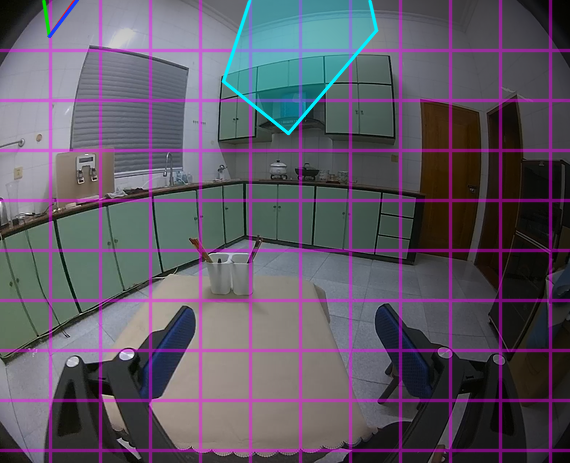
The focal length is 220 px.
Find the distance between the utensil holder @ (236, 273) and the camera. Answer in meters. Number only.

0.68

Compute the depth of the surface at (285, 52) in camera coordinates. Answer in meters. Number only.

2.65

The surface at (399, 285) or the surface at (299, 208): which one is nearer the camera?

surface at (399, 285)

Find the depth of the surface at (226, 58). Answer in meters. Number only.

2.67

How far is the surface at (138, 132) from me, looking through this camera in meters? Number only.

1.80

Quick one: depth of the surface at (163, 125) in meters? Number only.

2.07

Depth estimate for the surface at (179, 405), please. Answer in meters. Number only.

0.29

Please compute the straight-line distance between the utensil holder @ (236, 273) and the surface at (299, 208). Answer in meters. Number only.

1.98

